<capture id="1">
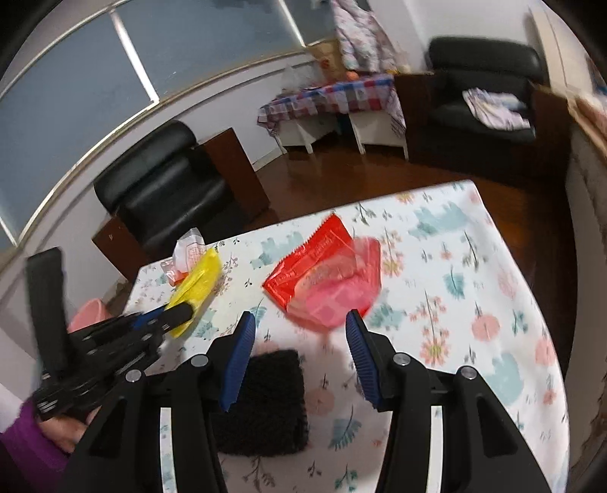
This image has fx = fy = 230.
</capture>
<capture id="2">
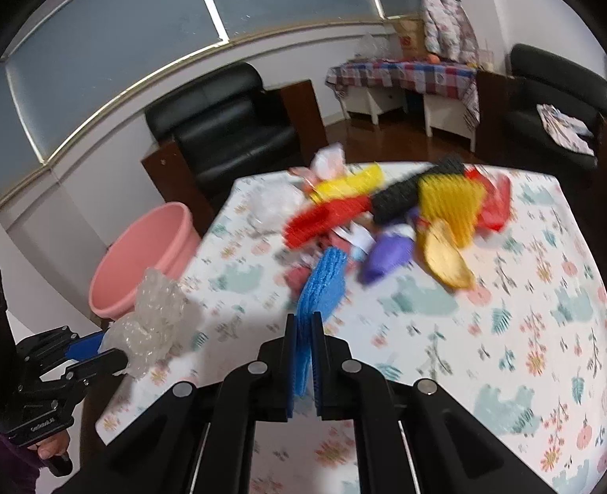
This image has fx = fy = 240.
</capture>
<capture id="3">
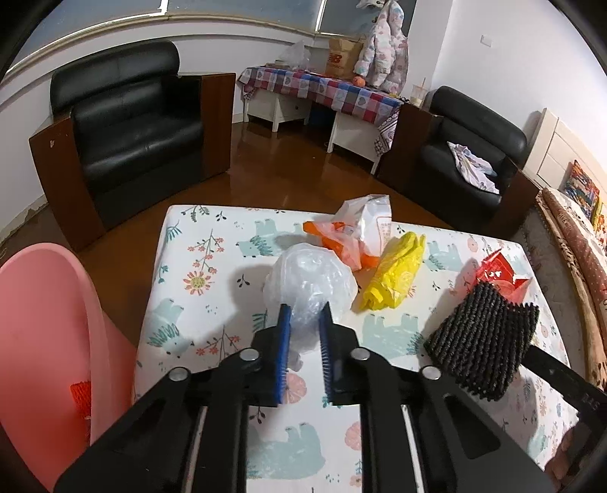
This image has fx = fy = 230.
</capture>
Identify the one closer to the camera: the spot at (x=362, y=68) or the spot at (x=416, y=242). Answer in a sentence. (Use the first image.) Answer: Of the spot at (x=362, y=68) and the spot at (x=416, y=242), the lower depth value goes to the spot at (x=416, y=242).
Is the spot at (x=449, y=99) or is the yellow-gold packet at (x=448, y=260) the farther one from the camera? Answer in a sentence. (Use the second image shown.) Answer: In terms of distance to the camera, between the spot at (x=449, y=99) and the yellow-gold packet at (x=448, y=260) the larger belongs to the spot at (x=449, y=99).
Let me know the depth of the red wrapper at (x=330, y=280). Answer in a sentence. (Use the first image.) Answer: The z-distance from the camera to the red wrapper at (x=330, y=280) is 0.183 metres.
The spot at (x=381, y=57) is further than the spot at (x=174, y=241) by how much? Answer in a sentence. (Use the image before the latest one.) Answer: Taking the spot at (x=174, y=241) as the reference, the spot at (x=381, y=57) is farther away by 1.101 metres.
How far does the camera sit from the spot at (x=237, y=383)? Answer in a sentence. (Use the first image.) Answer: The z-distance from the camera to the spot at (x=237, y=383) is 0.079 metres.
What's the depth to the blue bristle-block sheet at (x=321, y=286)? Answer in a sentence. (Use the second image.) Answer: The blue bristle-block sheet at (x=321, y=286) lies at roughly 0.128 metres from the camera.
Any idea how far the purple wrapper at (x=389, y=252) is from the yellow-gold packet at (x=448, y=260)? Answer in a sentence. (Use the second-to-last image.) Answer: The Euclidean distance from the purple wrapper at (x=389, y=252) to the yellow-gold packet at (x=448, y=260) measures 0.060 metres.
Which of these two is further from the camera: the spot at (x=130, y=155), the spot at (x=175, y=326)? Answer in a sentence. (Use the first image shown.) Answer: For the spot at (x=130, y=155) versus the spot at (x=175, y=326), the deeper object is the spot at (x=130, y=155).
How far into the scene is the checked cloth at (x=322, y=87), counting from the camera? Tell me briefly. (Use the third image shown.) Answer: The depth of the checked cloth at (x=322, y=87) is 1.243 metres.
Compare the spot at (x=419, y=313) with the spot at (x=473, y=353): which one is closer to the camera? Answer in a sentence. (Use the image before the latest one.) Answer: The spot at (x=419, y=313) and the spot at (x=473, y=353) differ in depth, and the closer of them is the spot at (x=473, y=353).
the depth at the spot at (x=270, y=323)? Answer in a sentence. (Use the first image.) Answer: In camera coordinates, the spot at (x=270, y=323) has a depth of 0.199 metres.
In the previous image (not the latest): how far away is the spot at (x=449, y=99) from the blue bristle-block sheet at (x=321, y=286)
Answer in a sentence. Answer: The spot at (x=449, y=99) lies at a distance from the blue bristle-block sheet at (x=321, y=286) of about 1.568 metres.
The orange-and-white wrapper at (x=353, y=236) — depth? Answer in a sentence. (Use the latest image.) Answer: The range from the camera to the orange-and-white wrapper at (x=353, y=236) is 0.170 metres.
